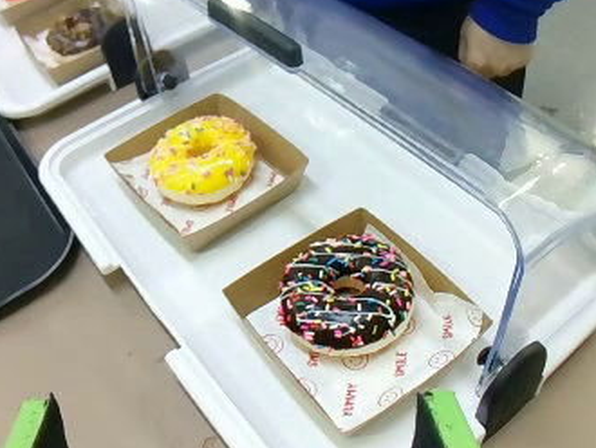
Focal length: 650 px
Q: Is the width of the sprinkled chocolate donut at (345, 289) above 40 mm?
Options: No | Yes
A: Yes
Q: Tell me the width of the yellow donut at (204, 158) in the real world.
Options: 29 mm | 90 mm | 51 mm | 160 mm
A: 90 mm
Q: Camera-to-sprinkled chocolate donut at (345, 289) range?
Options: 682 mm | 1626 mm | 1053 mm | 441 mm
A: 441 mm
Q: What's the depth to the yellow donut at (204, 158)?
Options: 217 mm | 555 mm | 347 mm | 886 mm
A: 555 mm
